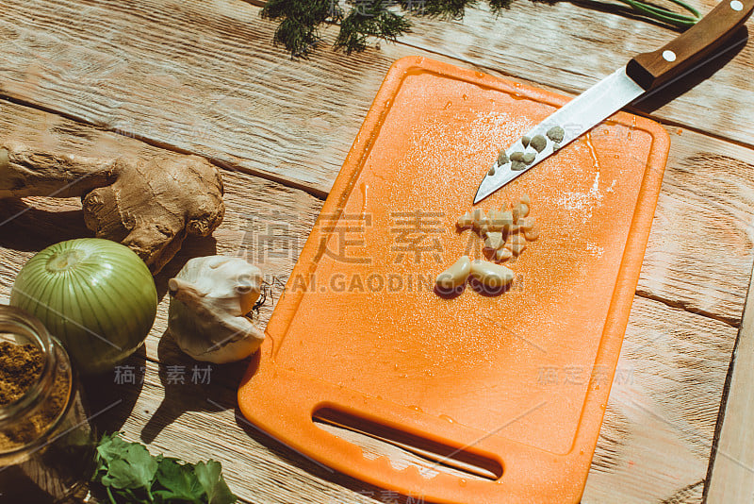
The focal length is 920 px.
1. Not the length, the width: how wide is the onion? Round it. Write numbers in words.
Three inches.
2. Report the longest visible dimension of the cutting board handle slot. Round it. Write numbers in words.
Four inches.
